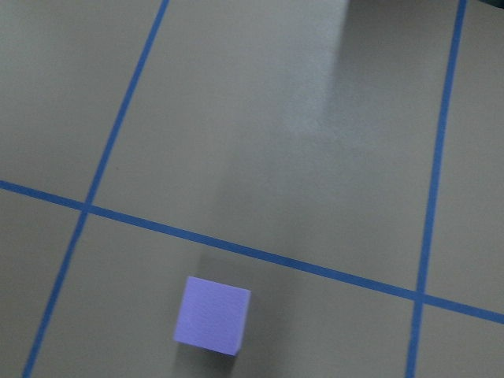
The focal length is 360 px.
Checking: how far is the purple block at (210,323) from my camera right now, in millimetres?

345 millimetres.

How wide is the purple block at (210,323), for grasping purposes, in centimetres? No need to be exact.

6 centimetres.

